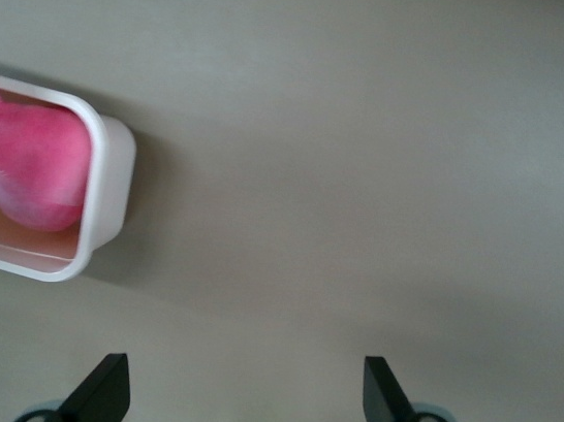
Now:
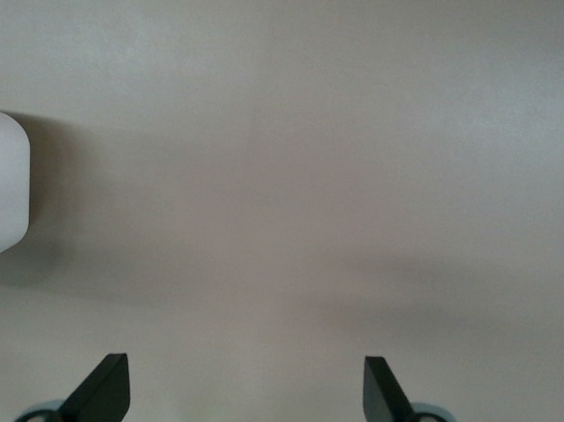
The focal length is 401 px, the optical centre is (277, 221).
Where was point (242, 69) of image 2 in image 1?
[345, 98]
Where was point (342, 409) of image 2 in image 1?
out of view
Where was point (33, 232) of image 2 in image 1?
[125, 230]
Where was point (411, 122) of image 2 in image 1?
[511, 167]
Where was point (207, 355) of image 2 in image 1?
[270, 371]
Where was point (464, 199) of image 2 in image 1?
[557, 252]
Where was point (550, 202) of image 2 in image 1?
out of view
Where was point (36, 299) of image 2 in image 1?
[118, 293]
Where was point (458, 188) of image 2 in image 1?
[552, 239]
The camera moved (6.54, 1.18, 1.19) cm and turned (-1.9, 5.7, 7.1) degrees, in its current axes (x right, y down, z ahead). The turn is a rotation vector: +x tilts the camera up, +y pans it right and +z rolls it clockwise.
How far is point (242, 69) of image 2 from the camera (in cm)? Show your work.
In image 1: (345, 98)
Lens distortion: small
Without the rotation = (345, 98) rotated by (1.9, -5.7, -7.1) degrees = (289, 80)
Disparity in x = 289 - 242 = 47 px
Pixels from centre = 289 - 277 = 12 px
Depth = (focal length * move right - pixels from centre * move ahead) / disparity = (401 * 6.54 - 12 * 1.19) / 47 = (2622.54 - 14.28) / 47 = 2608.26 / 47 = 55.5 cm
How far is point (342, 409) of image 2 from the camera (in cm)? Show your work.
In image 1: out of view, so can't triangulate
Depth by eye: about 66.4 cm
